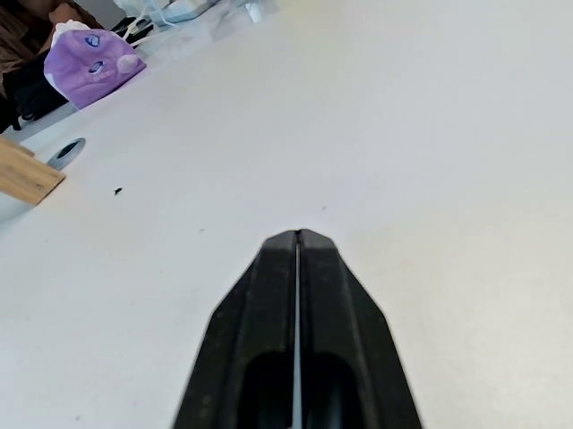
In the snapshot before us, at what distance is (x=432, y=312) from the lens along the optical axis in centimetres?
8.4

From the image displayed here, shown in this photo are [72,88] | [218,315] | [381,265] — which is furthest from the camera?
[72,88]

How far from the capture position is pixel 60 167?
293mm

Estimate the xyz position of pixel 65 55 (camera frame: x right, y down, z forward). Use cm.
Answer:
(-32.6, -25.1, 39.0)

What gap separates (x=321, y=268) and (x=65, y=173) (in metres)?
0.317

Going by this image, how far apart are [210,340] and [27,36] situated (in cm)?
145.1

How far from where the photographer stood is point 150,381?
10.2 cm

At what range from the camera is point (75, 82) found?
39.3 cm

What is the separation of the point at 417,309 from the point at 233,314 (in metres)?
0.058

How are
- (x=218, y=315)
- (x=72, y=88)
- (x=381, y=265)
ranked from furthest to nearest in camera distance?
(x=72, y=88) → (x=381, y=265) → (x=218, y=315)

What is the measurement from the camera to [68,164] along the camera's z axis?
0.952 ft

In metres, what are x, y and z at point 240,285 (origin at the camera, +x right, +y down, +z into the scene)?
(-0.013, 0.015, 0.070)

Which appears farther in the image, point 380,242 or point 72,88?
point 72,88

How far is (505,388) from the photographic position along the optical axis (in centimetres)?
6.9

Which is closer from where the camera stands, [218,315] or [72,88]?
[218,315]

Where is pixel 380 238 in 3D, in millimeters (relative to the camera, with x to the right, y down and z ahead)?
(35, 4, 104)

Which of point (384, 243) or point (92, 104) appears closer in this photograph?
point (384, 243)

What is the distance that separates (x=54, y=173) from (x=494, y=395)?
1.159 ft

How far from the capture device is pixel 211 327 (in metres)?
0.062

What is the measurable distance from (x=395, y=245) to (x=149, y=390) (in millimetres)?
105

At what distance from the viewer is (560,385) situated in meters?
0.066

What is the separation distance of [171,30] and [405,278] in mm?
652

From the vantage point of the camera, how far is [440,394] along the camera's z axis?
7.2 centimetres
